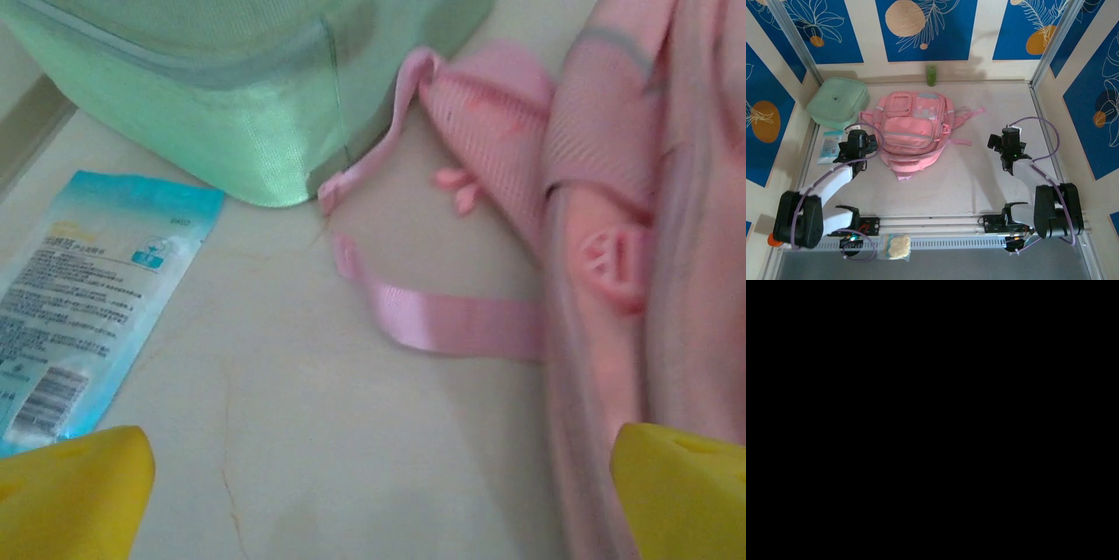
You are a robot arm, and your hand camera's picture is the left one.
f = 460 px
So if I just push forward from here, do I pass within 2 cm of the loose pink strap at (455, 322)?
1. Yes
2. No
2.
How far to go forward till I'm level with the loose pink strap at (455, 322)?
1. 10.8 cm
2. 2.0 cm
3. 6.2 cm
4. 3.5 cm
1.
